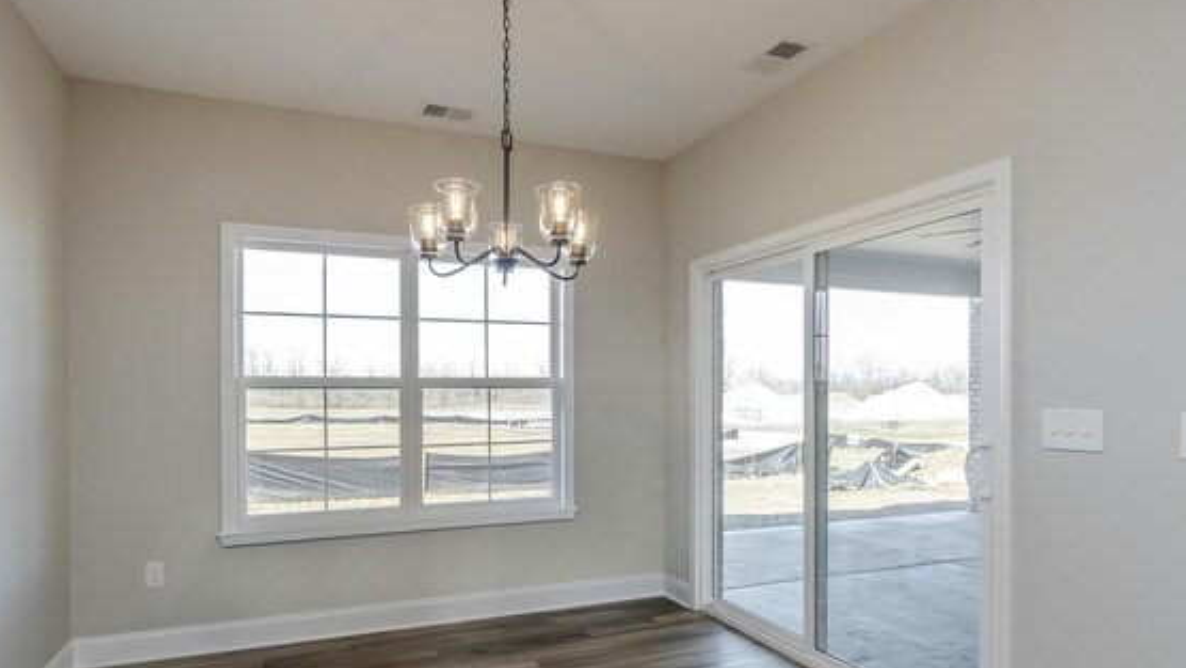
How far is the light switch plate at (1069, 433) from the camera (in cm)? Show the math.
Opposite edges: (1041, 430), (1104, 430)
Real size ≈ 20.4 cm
Apparent size = 1104 − 1041 = 63 px
Focal length ≈ 700 px
Depth = focal length × real size / apparent size = 700 × 20.4 / 63 = 226.7 cm
